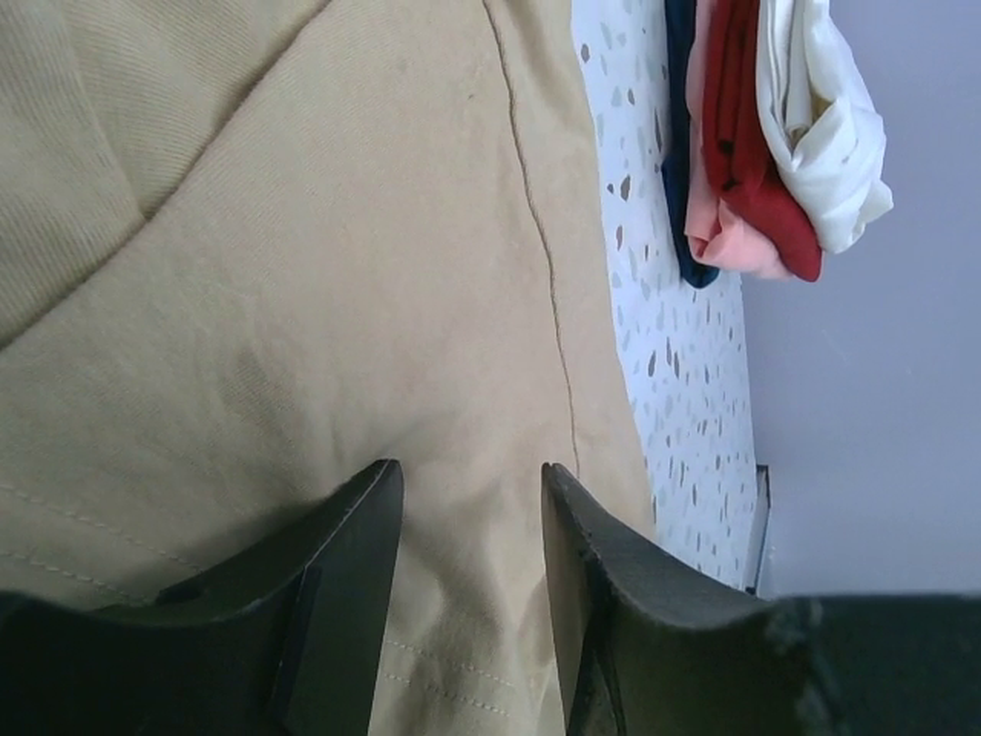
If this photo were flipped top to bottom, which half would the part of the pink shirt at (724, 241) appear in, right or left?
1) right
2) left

1) right

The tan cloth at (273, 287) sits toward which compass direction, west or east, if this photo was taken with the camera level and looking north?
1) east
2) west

2) west

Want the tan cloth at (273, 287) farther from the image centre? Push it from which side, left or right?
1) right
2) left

1) right

